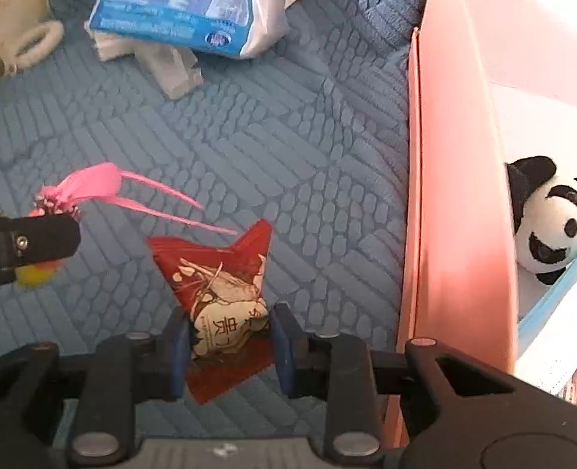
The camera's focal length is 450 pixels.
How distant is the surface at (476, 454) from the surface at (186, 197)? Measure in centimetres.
My estimate is 25.0 cm.
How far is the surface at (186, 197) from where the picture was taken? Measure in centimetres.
That's 28.1 cm.
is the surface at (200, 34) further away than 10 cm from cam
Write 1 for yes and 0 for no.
1
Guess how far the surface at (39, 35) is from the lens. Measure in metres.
Depth: 0.330 m.
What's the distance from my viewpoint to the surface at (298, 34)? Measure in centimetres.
34.2 cm from the camera.
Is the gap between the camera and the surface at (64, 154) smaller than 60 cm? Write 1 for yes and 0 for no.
1
